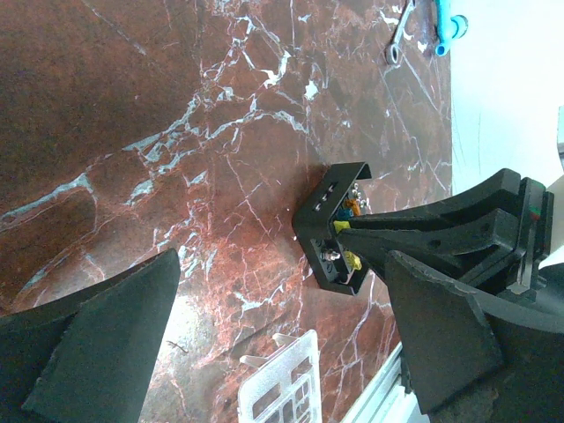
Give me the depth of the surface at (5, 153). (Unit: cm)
around 12.6 cm
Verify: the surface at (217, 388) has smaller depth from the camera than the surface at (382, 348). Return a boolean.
true
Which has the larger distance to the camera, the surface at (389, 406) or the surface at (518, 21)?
the surface at (518, 21)
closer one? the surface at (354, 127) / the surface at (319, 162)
the surface at (319, 162)
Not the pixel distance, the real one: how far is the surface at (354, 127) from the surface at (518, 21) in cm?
around 50.7 cm
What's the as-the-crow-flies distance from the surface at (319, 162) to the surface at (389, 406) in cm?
around 35.1 cm
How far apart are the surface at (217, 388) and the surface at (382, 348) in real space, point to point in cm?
around 27.7 cm
